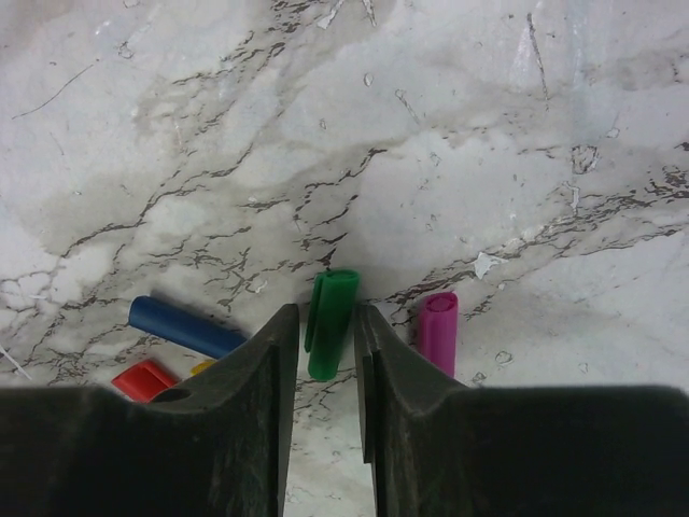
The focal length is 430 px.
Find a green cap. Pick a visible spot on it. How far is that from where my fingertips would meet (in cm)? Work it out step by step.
Where the fingertips would meet: pixel (327, 312), depth: about 14.9 cm
Green cap: pixel (334, 296), depth: about 14.0 cm
Forward = object depth - fingertip depth = 14.0 - 14.9 = -0.9 cm
Right of the fingertips: about 0.3 cm
Down from the fingertips: about -0.6 cm
Total distance = sqrt(forward^2 + right^2 + down^2) = sqrt((-0.9)^2 + 0.3^2 + (-0.6)^2) = 1.1 cm
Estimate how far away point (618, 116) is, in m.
0.12
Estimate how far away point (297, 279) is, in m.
0.15
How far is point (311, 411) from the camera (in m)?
0.17
